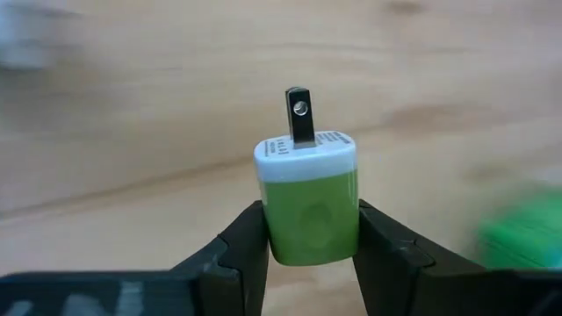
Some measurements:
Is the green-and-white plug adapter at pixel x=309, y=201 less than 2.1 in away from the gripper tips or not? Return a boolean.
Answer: true
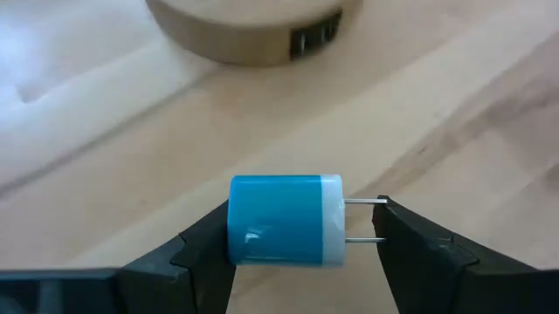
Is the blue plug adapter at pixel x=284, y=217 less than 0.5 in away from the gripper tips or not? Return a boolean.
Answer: false
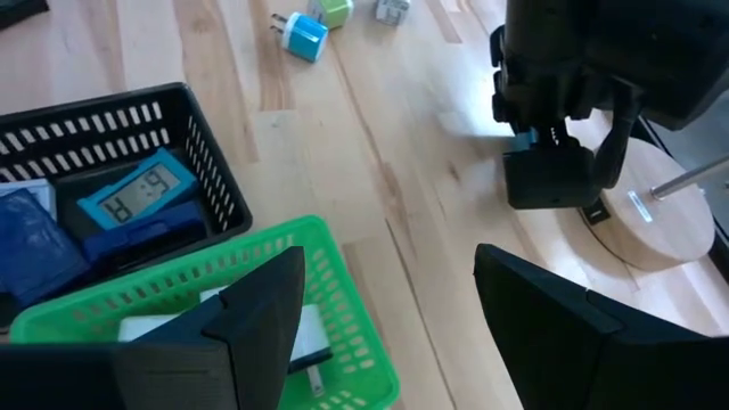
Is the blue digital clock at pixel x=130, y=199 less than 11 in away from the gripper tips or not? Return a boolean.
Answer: true
